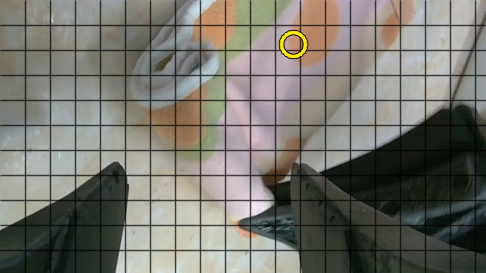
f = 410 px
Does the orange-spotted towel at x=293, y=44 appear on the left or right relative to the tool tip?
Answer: That's right.
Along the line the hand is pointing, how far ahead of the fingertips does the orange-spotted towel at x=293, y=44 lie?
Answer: 0.109 meters in the pointing direction.
